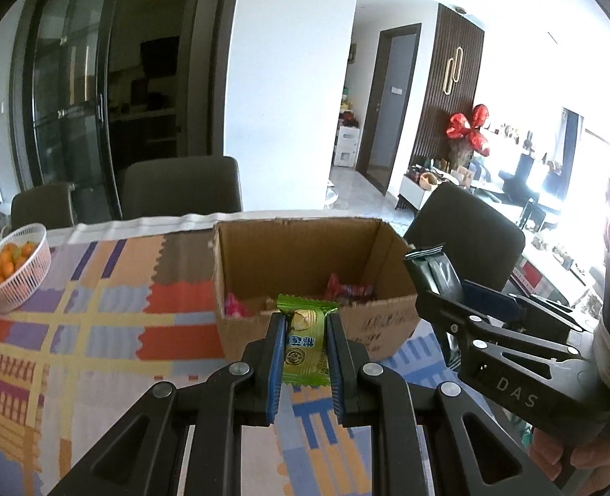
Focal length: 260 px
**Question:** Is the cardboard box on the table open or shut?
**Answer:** Open

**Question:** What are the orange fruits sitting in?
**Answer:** The orange fruits are in a white basket on the table.

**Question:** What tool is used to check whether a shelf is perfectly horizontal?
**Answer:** A spirit level

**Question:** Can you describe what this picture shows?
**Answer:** A black gripper holds a small green packet in front of a cardboard box on a table with a colourful patterned cloth, while a second gripper is at the right.

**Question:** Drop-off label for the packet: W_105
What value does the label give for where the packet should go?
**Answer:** The label gives W_105 for the packet.

**Question:** Which is the closer of the two, the light green snack packet at (305, 340) or point (492, 269)?
**Answer:** The light green snack packet at (305, 340)

